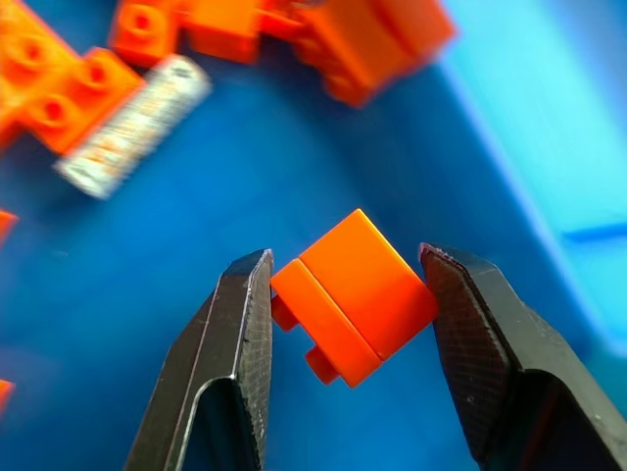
**Tell me the depth offset from the orange brick seen at x=353, y=295 to the spot at pixel x=73, y=99.**
2.2 centimetres.

**What distance separates the spot at pixel x=19, y=216 from the camera?**
11.9 centimetres.

**How far from the camera would you say the spot at pixel x=328, y=316 is?**
9.2 centimetres.

**Camera-to-spot at pixel x=299, y=235 range?**
13.3 centimetres.

**Would you say the spot at pixel x=236, y=68 sits under 6 centimetres away from the camera?**
No.

**please estimate depth for the spot at pixel x=469, y=127**
13.5 centimetres.

**The spot at pixel x=73, y=185 is less than 6.4 centimetres from camera, true?**
No.

**From the spot at pixel x=73, y=185, how far is the orange brick seen at x=353, y=295?**
9.6 centimetres.

